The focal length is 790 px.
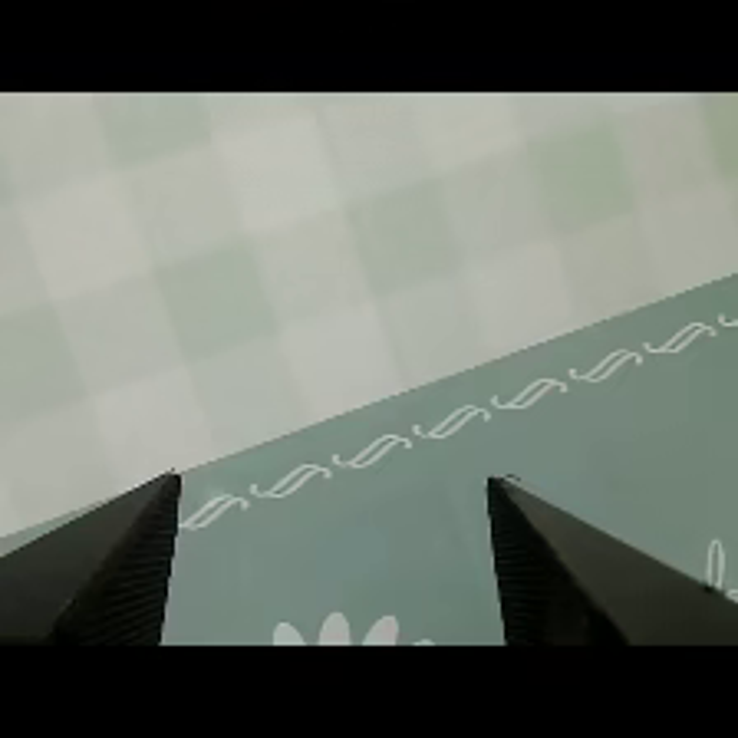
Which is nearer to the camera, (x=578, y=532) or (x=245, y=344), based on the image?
(x=578, y=532)

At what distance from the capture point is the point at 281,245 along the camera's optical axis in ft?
0.995

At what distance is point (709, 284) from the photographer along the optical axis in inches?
13.05

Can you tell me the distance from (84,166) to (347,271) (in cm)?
10.5

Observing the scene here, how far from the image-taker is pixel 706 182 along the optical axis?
0.328 m

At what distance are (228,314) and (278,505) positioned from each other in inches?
3.01

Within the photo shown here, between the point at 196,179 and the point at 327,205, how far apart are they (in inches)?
1.99

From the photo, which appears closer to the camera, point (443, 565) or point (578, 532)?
point (578, 532)

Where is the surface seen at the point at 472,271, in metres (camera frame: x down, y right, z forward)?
(-0.044, 0.051, 0.315)

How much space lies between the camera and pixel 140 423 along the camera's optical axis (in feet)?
0.980

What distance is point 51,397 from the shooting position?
29.3cm

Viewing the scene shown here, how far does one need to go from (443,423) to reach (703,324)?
119 mm

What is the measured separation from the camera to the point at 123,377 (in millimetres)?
297

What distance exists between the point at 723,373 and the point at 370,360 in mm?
152

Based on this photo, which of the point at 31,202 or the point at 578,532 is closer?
the point at 578,532

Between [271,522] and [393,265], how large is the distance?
11.1 centimetres

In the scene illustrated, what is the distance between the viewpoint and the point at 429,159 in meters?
0.310

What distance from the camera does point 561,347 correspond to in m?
0.323

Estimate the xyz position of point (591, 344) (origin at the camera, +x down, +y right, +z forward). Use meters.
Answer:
(-0.015, 0.102, 0.324)

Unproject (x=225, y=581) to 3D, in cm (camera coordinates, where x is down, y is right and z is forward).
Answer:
(7.8, -4.6, 30.6)

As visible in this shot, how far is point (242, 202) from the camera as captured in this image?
11.82 inches
